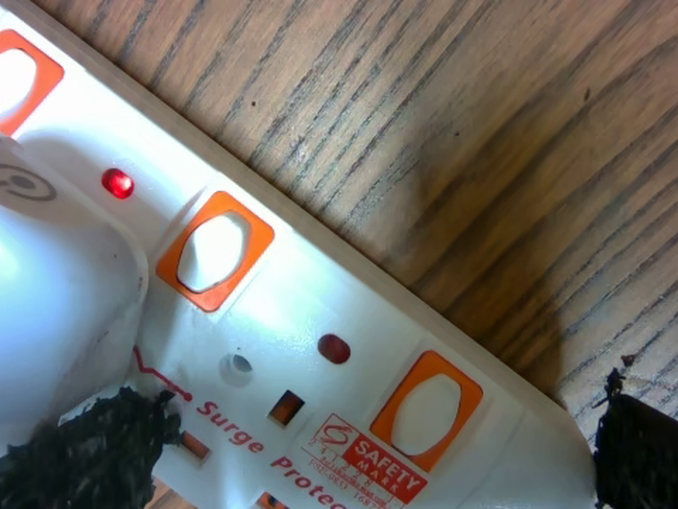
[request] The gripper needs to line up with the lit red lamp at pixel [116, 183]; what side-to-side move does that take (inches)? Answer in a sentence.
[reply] Measured left/right from the fingertips, the lit red lamp at pixel [116, 183] sits 2.1 inches left.
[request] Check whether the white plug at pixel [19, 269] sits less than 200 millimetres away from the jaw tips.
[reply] Yes
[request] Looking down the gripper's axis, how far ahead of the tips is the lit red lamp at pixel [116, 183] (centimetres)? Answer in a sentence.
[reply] Measured along the approach axis, the fingertips are short of the lit red lamp at pixel [116, 183] by 1.8 centimetres.
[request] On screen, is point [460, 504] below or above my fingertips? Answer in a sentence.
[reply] Point [460, 504] appears below the fingertips in the picture.
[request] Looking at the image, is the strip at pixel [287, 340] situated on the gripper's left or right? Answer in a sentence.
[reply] With the gripper as reference, the strip at pixel [287, 340] sits to the left.
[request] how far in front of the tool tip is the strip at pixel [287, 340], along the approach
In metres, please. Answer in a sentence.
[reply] In the pointing direction, the distance still to close between the jaws and the strip at pixel [287, 340] is 0.007 metres.
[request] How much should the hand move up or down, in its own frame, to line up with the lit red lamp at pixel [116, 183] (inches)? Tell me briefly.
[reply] It's 1.8 inches up.
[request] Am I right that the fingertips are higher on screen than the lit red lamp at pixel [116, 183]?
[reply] No.
